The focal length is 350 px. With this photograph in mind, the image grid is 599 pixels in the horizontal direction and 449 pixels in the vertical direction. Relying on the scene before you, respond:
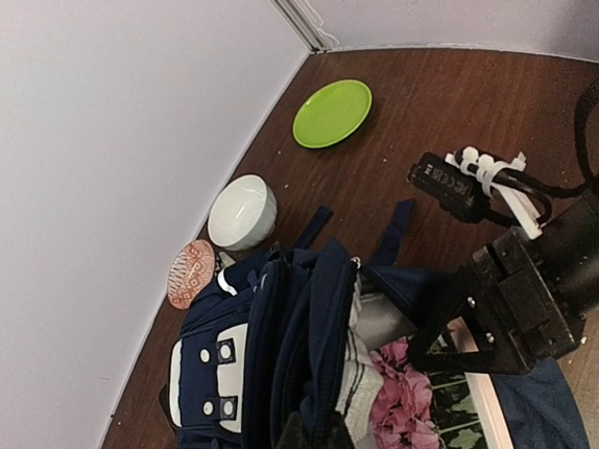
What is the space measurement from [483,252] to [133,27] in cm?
62.5

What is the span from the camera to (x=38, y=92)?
42.7 centimetres

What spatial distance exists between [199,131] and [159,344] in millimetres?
414

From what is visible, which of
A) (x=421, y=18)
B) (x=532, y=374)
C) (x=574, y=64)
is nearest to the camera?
(x=532, y=374)

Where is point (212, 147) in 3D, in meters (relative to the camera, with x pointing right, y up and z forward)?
(-0.174, 0.154, 0.676)

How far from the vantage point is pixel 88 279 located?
21.96 inches

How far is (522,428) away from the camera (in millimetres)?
211

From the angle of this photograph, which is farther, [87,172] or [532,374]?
[87,172]

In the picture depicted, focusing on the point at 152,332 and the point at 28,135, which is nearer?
the point at 28,135

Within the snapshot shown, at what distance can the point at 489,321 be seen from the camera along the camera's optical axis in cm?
15.4

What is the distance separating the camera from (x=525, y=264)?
0.447 ft

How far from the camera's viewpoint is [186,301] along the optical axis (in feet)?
1.810

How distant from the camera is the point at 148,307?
2.149ft

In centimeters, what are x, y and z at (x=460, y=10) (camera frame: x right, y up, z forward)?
(27.5, 37.7, 49.2)

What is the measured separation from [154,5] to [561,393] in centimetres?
77.6

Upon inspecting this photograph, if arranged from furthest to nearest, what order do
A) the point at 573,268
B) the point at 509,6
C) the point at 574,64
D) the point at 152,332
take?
the point at 152,332 → the point at 509,6 → the point at 574,64 → the point at 573,268

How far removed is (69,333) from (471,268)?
0.672 meters

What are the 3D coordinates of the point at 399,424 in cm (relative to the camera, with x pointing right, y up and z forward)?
(6.8, -13.6, 20.6)

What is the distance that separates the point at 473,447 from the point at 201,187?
2.077 ft

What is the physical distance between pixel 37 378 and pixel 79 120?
0.486 metres

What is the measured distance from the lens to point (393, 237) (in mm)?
422

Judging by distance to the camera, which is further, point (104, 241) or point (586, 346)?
point (104, 241)

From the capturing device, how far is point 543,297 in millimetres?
128
